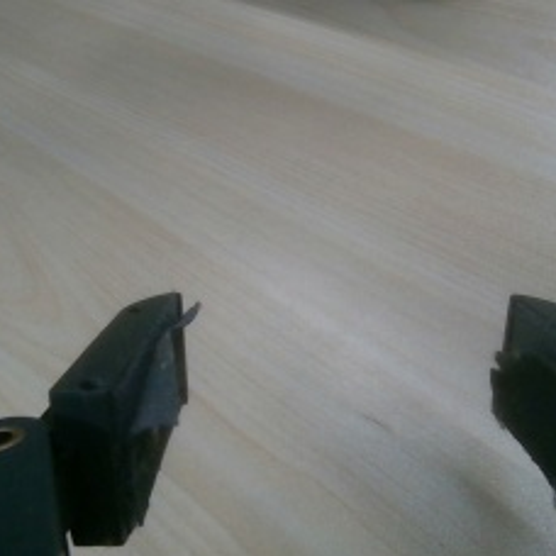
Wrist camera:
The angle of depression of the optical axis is 54 deg.
